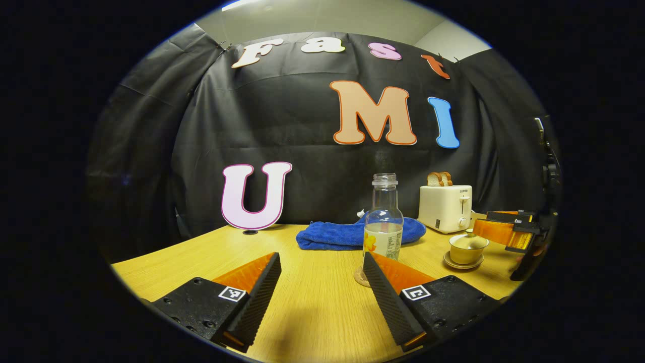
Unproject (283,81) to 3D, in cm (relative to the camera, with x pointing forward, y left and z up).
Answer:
(55.7, 16.9, 50.3)

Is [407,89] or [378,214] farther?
[407,89]

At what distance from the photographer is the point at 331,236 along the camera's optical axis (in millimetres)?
370

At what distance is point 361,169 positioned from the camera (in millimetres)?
565

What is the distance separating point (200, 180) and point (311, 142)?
0.504 metres

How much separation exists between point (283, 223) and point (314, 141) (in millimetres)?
361

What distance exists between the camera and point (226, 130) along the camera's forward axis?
0.559 meters

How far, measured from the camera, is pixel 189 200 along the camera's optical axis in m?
0.542

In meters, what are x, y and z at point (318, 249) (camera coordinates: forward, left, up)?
(0.355, 0.010, -0.178)

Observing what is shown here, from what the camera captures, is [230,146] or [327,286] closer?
[327,286]

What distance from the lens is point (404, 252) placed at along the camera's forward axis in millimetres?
292

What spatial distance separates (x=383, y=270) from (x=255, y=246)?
35.9 cm

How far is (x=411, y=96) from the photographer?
0.556 metres

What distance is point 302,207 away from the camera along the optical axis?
1.871 ft

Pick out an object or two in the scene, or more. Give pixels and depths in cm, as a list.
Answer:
- bottle [384, 221]: 20.6 cm
- coaster [359, 278]: 21.7 cm

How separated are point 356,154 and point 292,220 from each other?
1.184 feet

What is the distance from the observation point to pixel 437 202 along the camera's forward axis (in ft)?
1.334

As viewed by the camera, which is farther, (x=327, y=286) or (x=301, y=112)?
(x=301, y=112)
